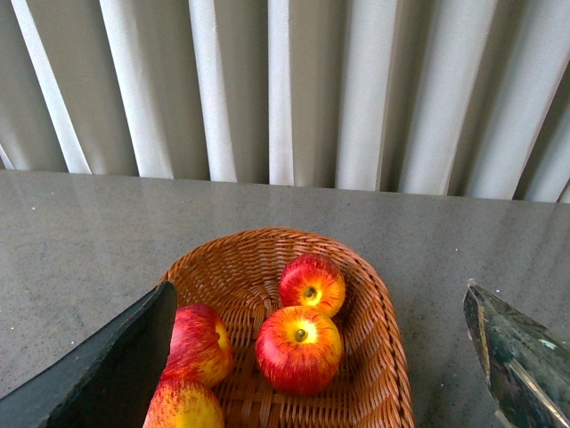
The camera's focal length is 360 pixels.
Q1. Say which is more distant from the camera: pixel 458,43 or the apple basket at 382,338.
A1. pixel 458,43

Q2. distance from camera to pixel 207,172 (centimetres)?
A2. around 73.9 cm

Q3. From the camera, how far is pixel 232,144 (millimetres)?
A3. around 661 mm

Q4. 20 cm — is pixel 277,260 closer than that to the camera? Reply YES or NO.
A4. NO

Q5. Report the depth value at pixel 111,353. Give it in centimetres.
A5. around 7.0 cm

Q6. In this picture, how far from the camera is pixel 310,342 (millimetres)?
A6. around 299 mm

